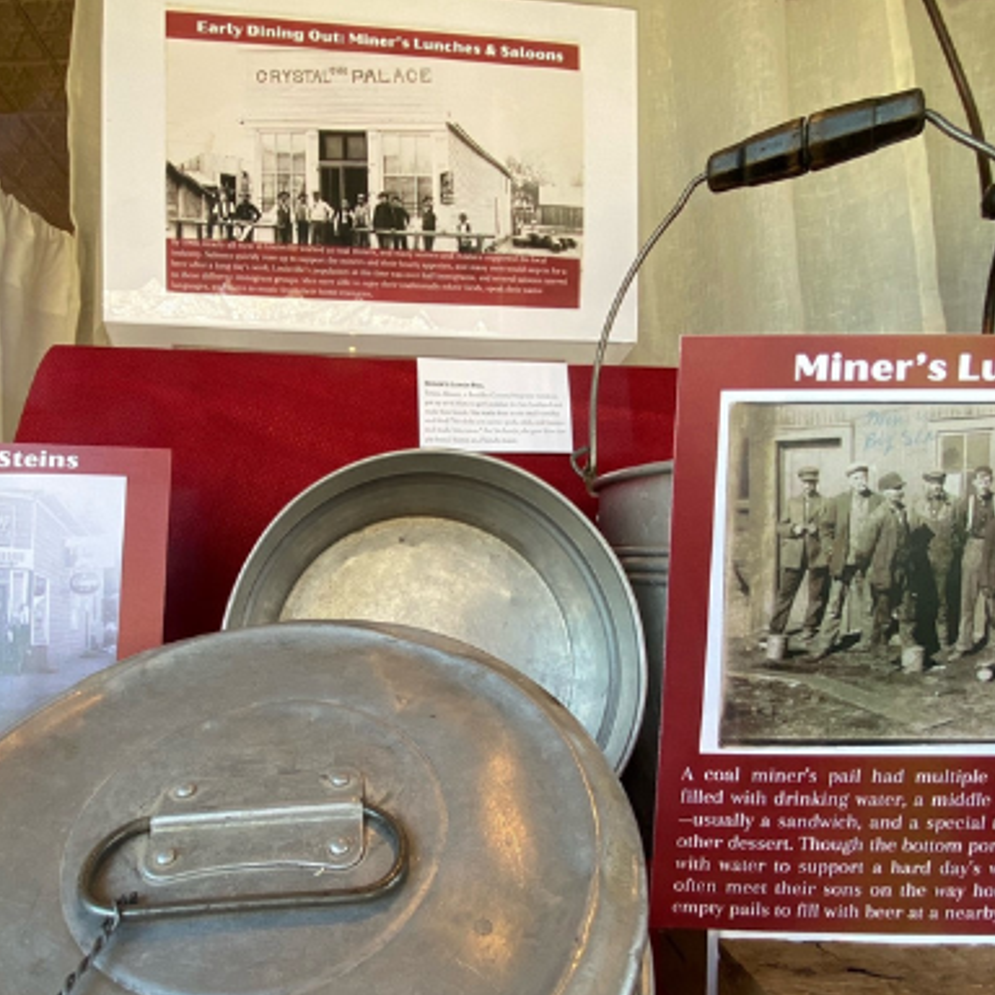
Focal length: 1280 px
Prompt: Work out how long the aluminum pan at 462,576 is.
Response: 6.3 inches

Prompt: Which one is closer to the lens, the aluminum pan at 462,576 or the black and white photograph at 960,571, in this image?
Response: the black and white photograph

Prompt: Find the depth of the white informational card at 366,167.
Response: 28.0 inches

